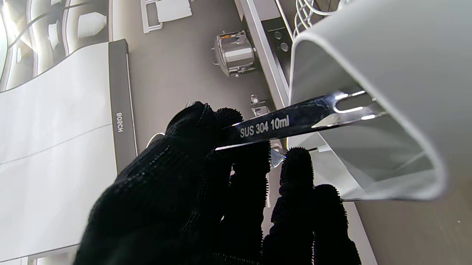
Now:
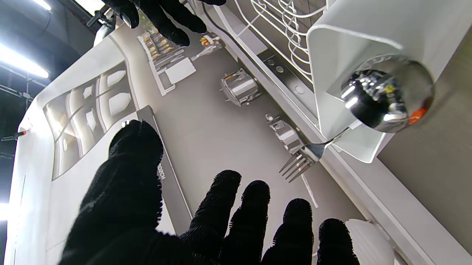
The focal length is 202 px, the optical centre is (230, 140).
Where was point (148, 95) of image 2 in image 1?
[127, 26]
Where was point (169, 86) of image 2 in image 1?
[155, 23]
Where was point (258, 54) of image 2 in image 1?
[263, 20]
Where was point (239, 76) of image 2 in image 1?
[237, 39]
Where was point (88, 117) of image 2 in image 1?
[50, 31]
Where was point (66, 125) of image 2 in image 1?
[23, 32]
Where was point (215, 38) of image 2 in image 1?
out of view
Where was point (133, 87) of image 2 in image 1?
[112, 10]
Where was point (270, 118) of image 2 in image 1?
[255, 101]
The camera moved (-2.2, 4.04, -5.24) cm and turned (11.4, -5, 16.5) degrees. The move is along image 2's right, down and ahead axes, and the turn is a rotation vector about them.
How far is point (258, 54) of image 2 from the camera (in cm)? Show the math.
In image 1: (263, 20)
Lens distortion: small
With the camera's turn undone = (263, 20) rotated by (-11.4, 5, -16.5) degrees = (250, 62)
Parallax in x = 250 − 258 = -8 px, too small to triangulate
Depth by eye ≈ 64.9 cm
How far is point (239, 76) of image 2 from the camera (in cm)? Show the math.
In image 1: (237, 39)
Lens distortion: small
With the camera's turn undone = (237, 39) rotated by (-11.4, 5, -16.5) degrees = (232, 84)
Parallax in y = 84 − 76 = 8 px, too small to triangulate
Depth by eye ≈ 62.8 cm
